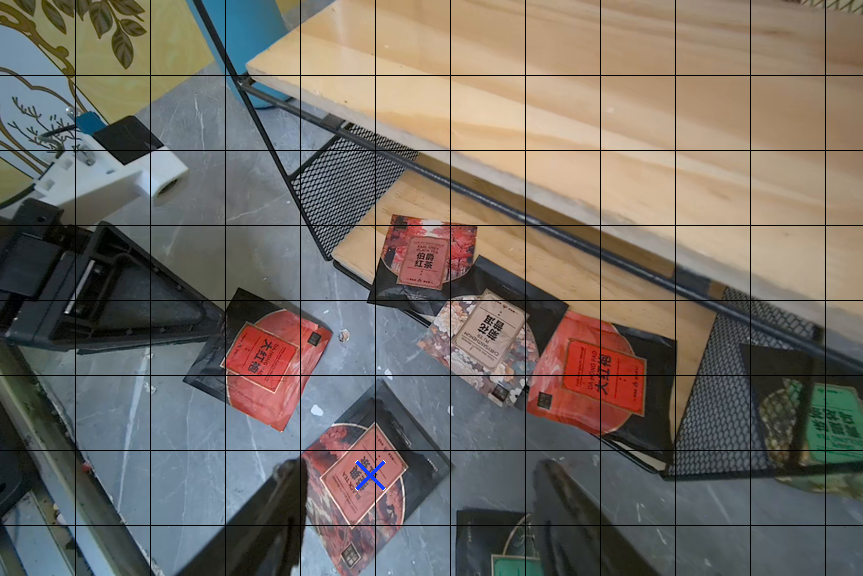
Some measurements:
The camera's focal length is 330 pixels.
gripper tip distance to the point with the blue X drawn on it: 14.9 cm
